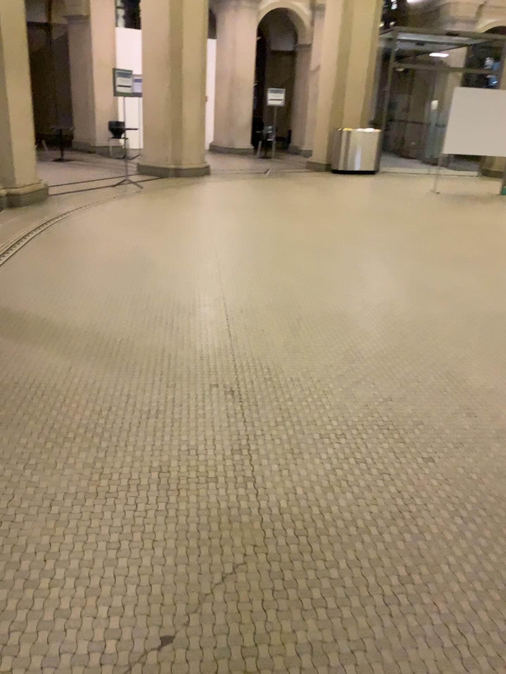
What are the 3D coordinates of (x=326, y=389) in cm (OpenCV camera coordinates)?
(41, 33, 309)

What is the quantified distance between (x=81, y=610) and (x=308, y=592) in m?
0.70

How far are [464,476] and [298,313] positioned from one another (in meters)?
2.00

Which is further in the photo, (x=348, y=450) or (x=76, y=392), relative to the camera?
(x=76, y=392)

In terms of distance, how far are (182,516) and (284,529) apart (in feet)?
1.27

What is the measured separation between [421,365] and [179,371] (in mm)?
1483

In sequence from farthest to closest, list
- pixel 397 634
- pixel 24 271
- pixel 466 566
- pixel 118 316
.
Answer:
pixel 24 271 > pixel 118 316 > pixel 466 566 > pixel 397 634

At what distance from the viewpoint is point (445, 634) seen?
1688mm

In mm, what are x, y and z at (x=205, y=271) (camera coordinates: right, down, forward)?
(-411, -518, 4957)

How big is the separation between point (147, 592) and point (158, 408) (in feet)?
3.73

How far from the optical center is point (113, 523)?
2.03 metres

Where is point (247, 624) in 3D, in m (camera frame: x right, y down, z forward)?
(-0.01, 0.88, 1.67)

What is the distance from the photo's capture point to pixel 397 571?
1.90 meters

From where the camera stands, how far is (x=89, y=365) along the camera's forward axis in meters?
3.18

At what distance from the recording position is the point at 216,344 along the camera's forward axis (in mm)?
3555

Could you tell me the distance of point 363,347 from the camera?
3.67 metres

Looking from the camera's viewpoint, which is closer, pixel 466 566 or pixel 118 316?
pixel 466 566

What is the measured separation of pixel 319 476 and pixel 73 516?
3.24 feet

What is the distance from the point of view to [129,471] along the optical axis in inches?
91.1

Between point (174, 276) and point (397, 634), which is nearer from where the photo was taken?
point (397, 634)

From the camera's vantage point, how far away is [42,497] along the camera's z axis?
2135mm

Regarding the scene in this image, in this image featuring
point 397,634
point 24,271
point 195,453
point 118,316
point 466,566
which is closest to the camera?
point 397,634

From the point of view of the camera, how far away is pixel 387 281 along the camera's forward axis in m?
4.99
